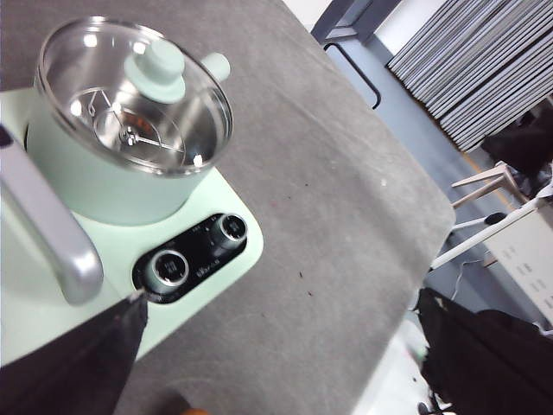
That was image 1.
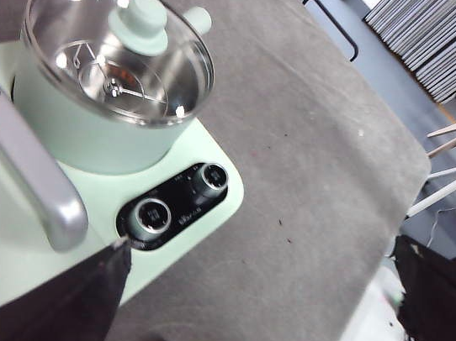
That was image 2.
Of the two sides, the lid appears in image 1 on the left.
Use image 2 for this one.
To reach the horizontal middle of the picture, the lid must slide right.
